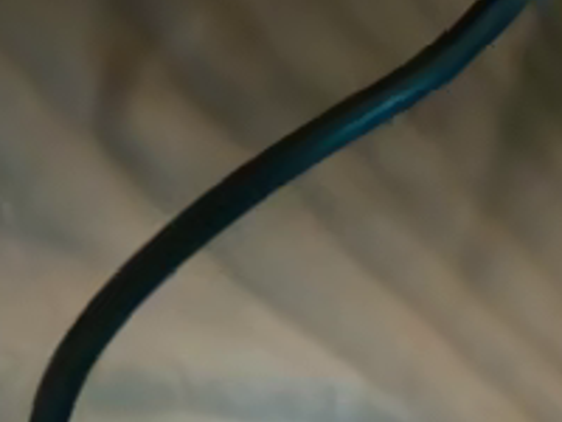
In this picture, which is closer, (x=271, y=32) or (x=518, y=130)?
(x=271, y=32)

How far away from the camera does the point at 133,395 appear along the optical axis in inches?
4.88

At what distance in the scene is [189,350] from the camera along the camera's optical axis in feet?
0.404

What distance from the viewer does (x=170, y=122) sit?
0.334 ft

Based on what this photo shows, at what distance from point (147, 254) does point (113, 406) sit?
0.028 metres

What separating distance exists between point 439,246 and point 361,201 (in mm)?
17

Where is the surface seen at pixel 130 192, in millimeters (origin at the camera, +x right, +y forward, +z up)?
(-18, 105, 2)

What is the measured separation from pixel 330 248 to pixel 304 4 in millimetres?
35

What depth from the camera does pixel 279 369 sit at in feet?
0.437

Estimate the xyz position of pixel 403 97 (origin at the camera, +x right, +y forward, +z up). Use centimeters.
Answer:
(1.4, 11.3, 1.3)

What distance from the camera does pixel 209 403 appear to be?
131 mm

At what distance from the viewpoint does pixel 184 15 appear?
0.314 ft

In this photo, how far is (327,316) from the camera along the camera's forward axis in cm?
13.1

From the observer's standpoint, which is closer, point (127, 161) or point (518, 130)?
point (127, 161)

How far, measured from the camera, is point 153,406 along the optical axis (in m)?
0.127

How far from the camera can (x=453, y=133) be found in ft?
0.395

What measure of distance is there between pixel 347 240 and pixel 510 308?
0.121 feet

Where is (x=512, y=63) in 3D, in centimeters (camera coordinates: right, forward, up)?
(2.8, 11.8, 1.7)

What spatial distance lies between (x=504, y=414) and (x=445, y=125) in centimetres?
6.8
